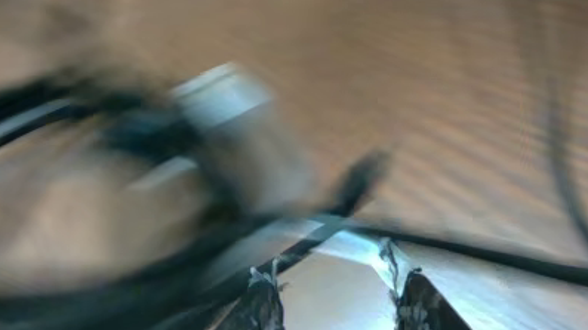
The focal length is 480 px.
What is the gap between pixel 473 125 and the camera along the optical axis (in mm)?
282

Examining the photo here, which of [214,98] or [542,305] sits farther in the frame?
[214,98]

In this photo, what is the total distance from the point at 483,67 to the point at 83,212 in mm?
434

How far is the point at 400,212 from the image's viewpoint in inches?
12.06

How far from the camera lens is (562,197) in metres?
0.248

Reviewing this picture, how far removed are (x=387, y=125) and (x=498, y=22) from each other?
9.3cm

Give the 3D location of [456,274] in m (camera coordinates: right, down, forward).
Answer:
(0.096, 0.065, 0.280)

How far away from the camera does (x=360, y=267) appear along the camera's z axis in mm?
321

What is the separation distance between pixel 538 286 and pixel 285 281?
0.176 m

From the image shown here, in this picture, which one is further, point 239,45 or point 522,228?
point 239,45

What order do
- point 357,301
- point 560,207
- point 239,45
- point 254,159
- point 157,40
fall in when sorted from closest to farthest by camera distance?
point 560,207 → point 357,301 → point 254,159 → point 239,45 → point 157,40

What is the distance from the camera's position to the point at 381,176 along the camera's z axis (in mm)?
317

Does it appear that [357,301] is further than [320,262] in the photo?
No

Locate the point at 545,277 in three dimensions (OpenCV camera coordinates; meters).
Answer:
(0.135, 0.060, 0.249)

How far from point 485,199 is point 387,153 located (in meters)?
0.071

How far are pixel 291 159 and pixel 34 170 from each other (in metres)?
0.380

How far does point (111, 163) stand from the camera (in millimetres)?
506

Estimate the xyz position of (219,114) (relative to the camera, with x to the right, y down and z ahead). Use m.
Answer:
(-0.063, -0.044, 0.420)

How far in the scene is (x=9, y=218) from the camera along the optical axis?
616 millimetres

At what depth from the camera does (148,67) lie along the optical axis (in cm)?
49.6

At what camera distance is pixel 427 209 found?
0.967ft

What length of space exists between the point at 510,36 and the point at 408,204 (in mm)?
119

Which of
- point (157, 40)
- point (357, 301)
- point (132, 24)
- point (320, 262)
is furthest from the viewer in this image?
point (132, 24)
